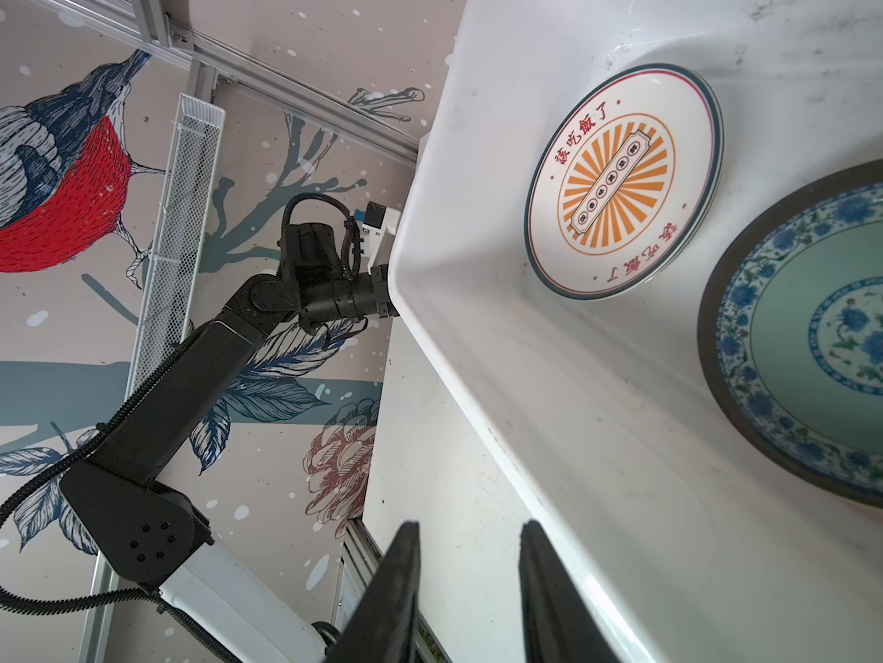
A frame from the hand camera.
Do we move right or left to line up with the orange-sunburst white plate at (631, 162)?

right

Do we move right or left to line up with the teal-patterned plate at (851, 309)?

right

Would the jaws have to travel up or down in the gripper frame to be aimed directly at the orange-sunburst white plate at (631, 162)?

up

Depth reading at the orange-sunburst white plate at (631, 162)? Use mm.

306 millimetres

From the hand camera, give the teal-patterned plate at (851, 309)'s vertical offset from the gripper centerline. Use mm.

9 millimetres up

